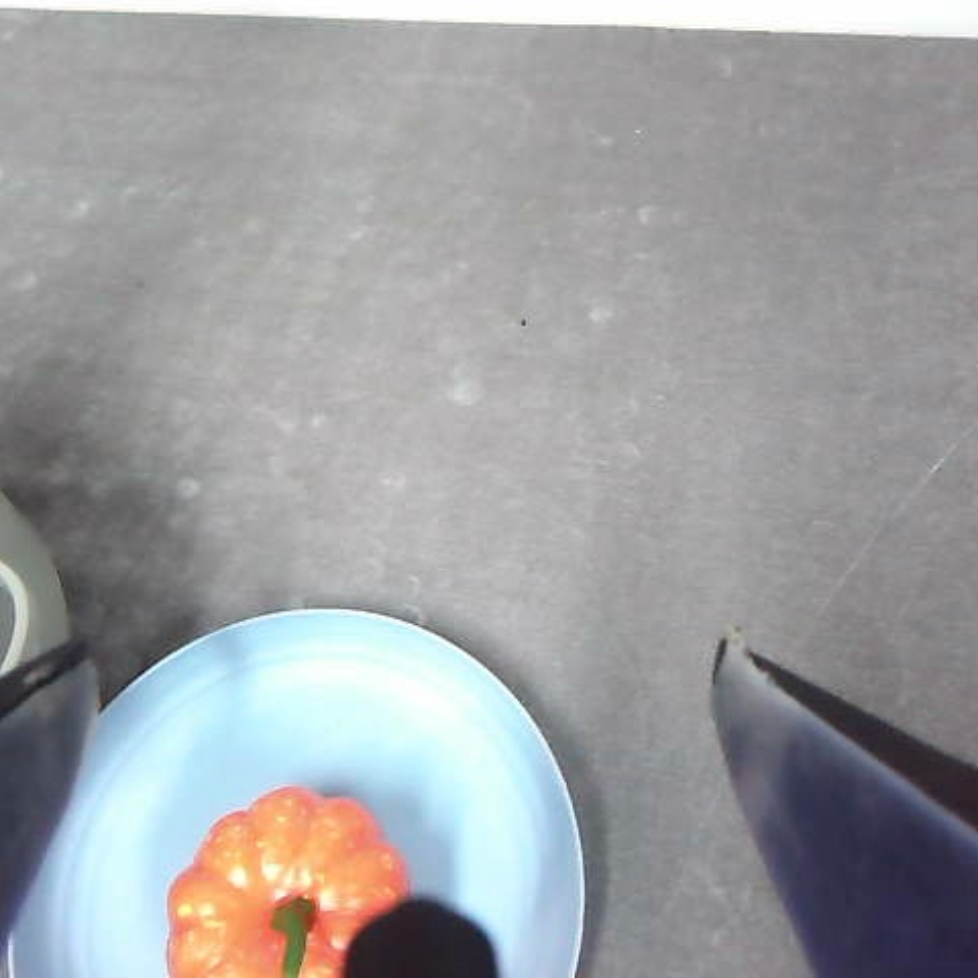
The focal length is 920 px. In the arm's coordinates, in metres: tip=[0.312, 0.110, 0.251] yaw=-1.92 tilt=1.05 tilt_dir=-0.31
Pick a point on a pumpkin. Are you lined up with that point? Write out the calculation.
Pumpkin: pixel (282, 881)
Where the gripper would land, going straight down: below the image
Offset right in the image ~ -0.048 m
Offset up in the image ~ 0.019 m
Image right, in the arm's axes = (cos(yaw), sin(yaw)) = (cos(-1.92), sin(-1.92)) = (-0.342, -0.940)
Image up, in the arm's axes = (-sin(yaw), cos(yaw)) = (0.940, -0.342)
Move = offset right * image right + offset up * image up = -0.048 * (-0.342, -0.940) + 0.019 * (0.940, -0.342) = (0.034, 0.039) m
Target = tip + move = (0.312, 0.110) + (0.034, 0.039) = (0.346, 0.149) m
Length of the move = sqrt(0.034**2 + 0.039**2) = 0.052 m
Lined up (within 0.02 m)? 0.052 >= 0.02, so no
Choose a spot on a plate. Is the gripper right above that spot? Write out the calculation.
Plate: pixel (347, 734)
Where the gripper would land, going straight down: below the image
Offset right in the image ~ -0.037 m
Offset up in the image ~ 0.088 m
Image right, in the arm's axes = (cos(yaw), sin(yaw)) = (cos(-1.92), sin(-1.92)) = (-0.342, -0.940)
Image up, in the arm's axes = (-sin(yaw), cos(yaw)) = (0.940, -0.342)
Move = offset right * image right + offset up * image up = -0.037 * (-0.342, -0.940) + 0.088 * (0.940, -0.342) = (0.095, 0.005) m
Target = tip + move = (0.312, 0.110) + (0.095, 0.005) = (0.407, 0.115) m
Length of the move = sqrt(0.095**2 + 0.005**2) = 0.095 m
Lined up (within 0.02 m)? 0.095 >= 0.02, so no
